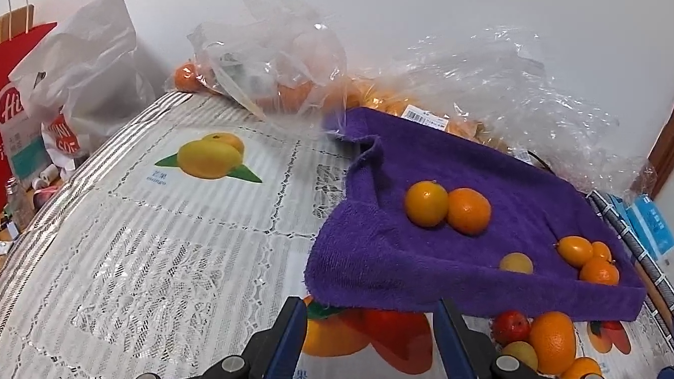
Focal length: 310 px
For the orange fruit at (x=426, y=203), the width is 1.3 inches.
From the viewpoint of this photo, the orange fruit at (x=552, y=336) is 6.1 inches away.
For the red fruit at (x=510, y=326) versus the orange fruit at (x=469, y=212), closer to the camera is the red fruit.
